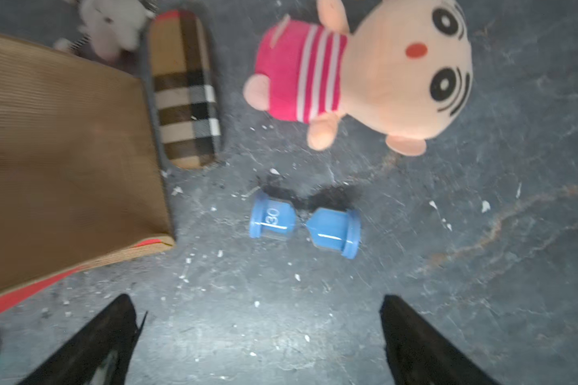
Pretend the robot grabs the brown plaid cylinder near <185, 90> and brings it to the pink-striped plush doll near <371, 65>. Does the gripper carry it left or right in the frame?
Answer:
right
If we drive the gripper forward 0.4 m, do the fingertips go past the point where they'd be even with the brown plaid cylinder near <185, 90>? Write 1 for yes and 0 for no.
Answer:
1
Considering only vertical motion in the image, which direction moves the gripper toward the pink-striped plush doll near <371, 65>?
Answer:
up
